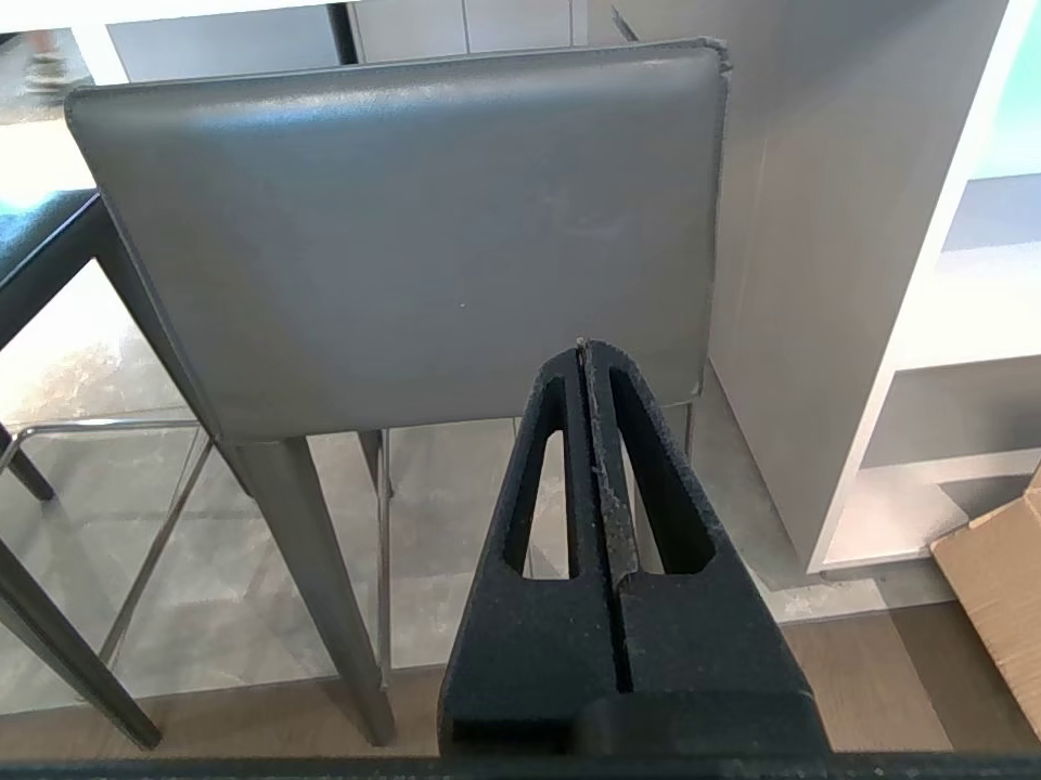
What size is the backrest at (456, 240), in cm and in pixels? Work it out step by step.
Physical size ~ 35.6 cm
Endpoints: (136, 267), (713, 220)
Size in pixels = sqrt((713 - 136)**2 + (267 - 220)**2) = 579 px
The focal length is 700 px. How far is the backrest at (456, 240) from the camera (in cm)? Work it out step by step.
Distance from the camera = focal length * physical size / size in pixels = 700 * 35.6 / 579 = 43.0 cm
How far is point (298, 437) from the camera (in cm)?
56.4
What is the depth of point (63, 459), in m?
1.258
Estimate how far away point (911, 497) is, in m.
0.929
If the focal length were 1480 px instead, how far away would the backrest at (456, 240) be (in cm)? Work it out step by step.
Distance from the camera = focal length * physical size / size in pixels = 1480 * 35.6 / 579 = 91.0 cm
